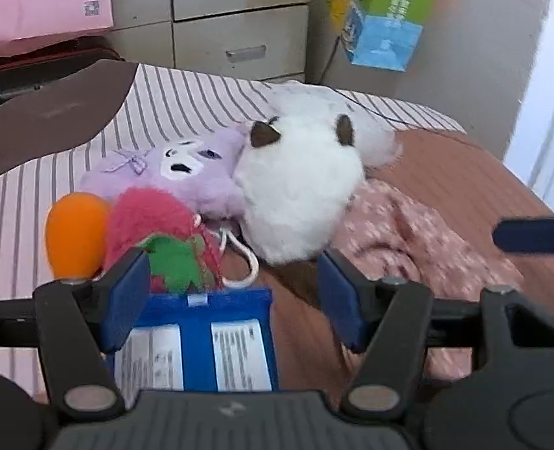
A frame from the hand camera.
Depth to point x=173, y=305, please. 22.8 cm
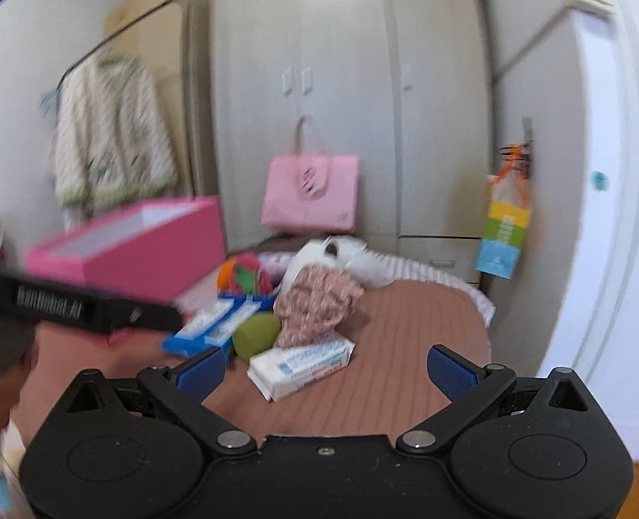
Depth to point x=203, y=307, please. 38.4 cm
